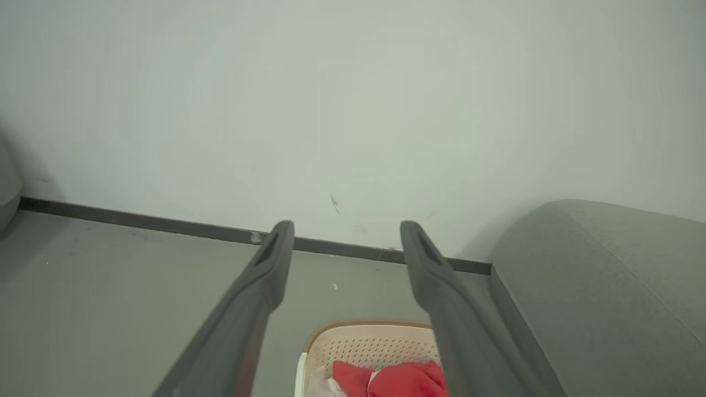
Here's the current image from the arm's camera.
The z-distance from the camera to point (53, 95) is five hundred twelve millimetres.
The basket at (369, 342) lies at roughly four hundred sixty-two millimetres from the camera.
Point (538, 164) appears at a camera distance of six hundred eleven millimetres.
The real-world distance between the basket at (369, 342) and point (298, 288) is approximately two hundred thirty-two millimetres.
